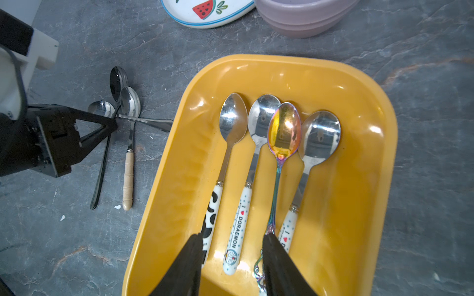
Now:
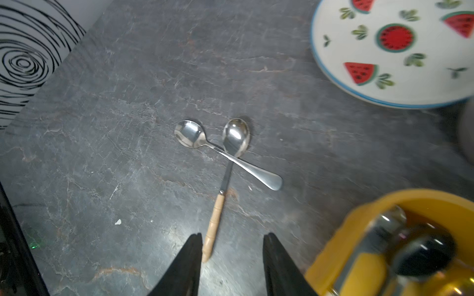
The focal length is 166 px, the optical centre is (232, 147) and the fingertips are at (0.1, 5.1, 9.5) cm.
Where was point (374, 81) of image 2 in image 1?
[214, 10]
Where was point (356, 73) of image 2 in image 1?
[202, 11]
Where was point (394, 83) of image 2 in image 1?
[227, 5]
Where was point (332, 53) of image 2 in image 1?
[183, 5]
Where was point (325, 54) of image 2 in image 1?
[177, 8]
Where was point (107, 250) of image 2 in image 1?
[59, 244]
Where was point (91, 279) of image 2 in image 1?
[51, 273]
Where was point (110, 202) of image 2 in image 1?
[53, 205]
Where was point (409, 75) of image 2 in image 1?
out of view
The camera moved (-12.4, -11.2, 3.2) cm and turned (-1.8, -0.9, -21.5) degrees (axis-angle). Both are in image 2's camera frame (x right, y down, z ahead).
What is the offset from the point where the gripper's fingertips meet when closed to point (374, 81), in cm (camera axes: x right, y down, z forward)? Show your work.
Same point in image 1: (214, 10)
Lens distortion: small
With the camera's turn undone = (214, 10) rotated by (1.8, 0.9, 21.5) degrees = (270, 4)
Parallax in x = 270 - 374 = -104 px
Pixels from centre = 270 - 232 = 38 px
Depth = (focal length * move right - pixels from centre * move ahead) / parallax = (166 * (-12.4) - 38 * 3.2) / (-104) = (-2058.4 - 121.6) / (-104) = -2180 / (-104) = 21.0 cm
Right of the camera: about 18.1 cm
Down from the camera: about -7.8 cm
Offset = (right, down, depth) - fingertips = (18.1, -7.8, 21.0) - (0.1, 5.1, 9.5) = (18.0, -12.9, 11.5) cm
If I closed now, would that point be between the fingertips? no
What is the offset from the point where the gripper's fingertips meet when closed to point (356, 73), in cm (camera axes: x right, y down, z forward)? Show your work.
Same point in image 1: (202, 11)
Lens distortion: small
With the camera's turn undone = (202, 11) rotated by (1.8, 0.9, 21.5) degrees = (258, 1)
Parallax in x = 258 - 356 = -98 px
Pixels from centre = 258 - 232 = 26 px
Depth = (focal length * move right - pixels from centre * move ahead) / parallax = (166 * (-12.4) - 26 * 3.2) / (-98) = (-2058.4 - 83.2) / (-98) = -2141.6 / (-98) = 21.9 cm
Right of the camera: about 16.6 cm
Down from the camera: about -9.1 cm
Offset = (right, down, depth) - fingertips = (16.6, -9.1, 21.9) - (0.1, 5.1, 9.5) = (16.5, -14.2, 12.4) cm
If I closed now, would that point be between the fingertips? no
